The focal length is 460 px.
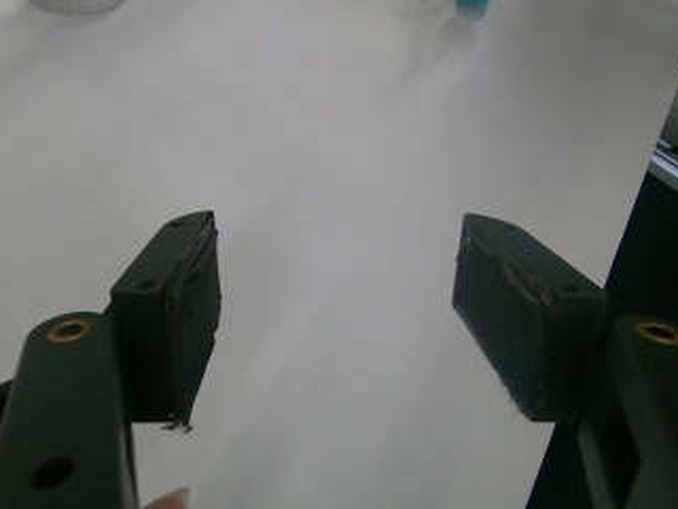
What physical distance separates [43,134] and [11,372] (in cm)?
10.8

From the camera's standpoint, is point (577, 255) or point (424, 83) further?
point (424, 83)

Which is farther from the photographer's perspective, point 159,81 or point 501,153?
point 501,153

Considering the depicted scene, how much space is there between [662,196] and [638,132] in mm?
124

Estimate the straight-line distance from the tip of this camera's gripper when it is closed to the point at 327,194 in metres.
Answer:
0.122

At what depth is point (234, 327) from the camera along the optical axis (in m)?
0.190

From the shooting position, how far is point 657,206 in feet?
1.282

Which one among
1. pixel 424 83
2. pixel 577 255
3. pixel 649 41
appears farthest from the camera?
pixel 649 41

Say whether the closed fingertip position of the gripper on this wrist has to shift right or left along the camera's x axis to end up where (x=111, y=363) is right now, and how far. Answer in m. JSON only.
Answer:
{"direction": "left", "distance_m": 0.031}

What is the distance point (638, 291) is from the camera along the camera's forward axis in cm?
35.2

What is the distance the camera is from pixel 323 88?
0.254 m

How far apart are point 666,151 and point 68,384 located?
147.3 centimetres

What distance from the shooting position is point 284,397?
0.184 metres

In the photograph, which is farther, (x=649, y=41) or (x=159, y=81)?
(x=649, y=41)

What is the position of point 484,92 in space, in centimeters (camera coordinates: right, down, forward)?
(8.7, -9.8, 28.4)

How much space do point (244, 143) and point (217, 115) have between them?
0.021 m

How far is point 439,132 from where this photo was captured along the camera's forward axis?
0.262 m

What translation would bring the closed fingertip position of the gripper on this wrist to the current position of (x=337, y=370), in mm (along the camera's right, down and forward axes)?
(2, 53, 86)

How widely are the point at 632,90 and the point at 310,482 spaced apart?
32.1 cm

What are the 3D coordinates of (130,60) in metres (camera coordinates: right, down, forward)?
(-0.108, -0.100, 0.230)

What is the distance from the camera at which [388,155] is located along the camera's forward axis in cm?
24.6

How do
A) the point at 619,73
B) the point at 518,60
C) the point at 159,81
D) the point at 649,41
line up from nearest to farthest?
the point at 159,81 < the point at 518,60 < the point at 619,73 < the point at 649,41

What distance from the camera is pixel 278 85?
0.809ft

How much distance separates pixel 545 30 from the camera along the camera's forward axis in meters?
0.324

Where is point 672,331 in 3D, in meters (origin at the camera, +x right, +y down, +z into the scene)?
(0.052, 0.012, 0.076)

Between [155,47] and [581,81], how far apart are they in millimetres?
266

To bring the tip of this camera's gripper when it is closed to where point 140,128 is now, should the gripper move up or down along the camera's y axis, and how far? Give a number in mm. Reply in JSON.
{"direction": "up", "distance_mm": 56}
